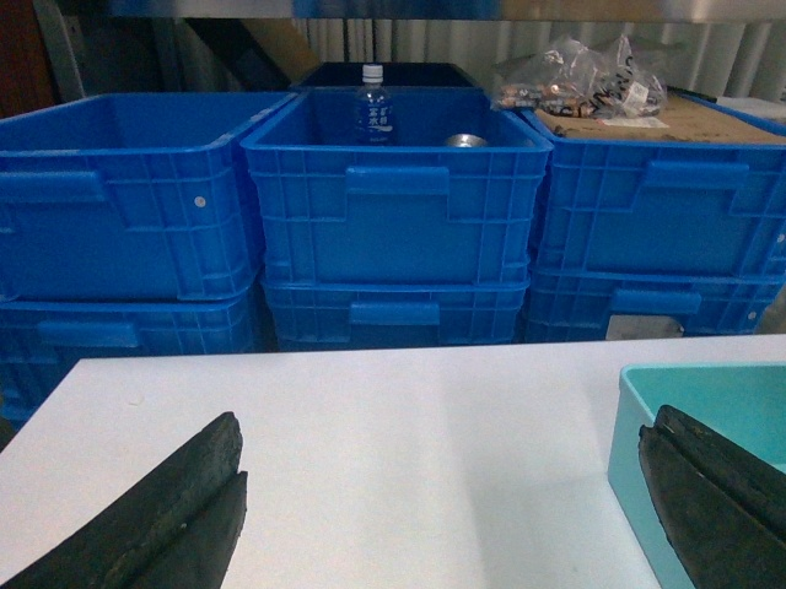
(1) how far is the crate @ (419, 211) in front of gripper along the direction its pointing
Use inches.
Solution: The crate @ (419, 211): 16.8 in.
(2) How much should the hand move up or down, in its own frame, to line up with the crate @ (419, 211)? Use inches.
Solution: It's 4.4 in down.
